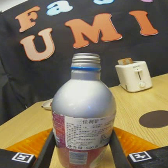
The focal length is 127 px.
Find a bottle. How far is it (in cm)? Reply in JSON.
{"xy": [83, 117], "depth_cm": 10.3}
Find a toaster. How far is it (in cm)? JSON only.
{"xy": [133, 75], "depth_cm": 59.0}
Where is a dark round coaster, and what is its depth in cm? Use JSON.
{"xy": [156, 118], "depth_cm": 28.9}
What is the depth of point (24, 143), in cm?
10.3
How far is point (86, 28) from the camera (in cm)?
92.3
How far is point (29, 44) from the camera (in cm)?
102.1
